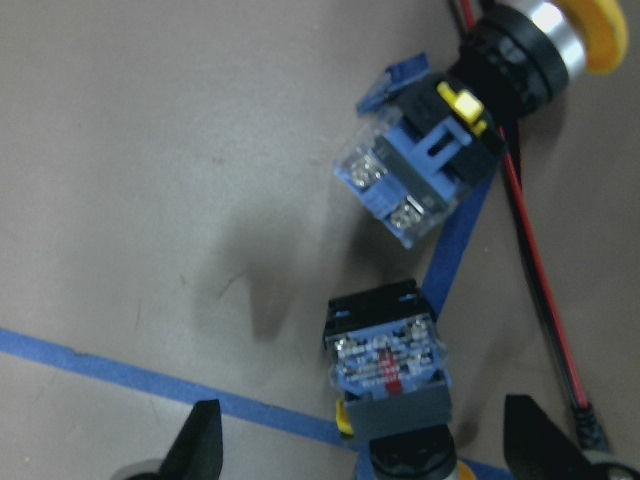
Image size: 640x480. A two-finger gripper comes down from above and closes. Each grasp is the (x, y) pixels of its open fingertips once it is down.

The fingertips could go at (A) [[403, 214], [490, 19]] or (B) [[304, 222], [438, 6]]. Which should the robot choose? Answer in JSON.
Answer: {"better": "B", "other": "finger_hits_object"}

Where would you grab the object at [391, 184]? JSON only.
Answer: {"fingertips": [[345, 88], [466, 215]]}

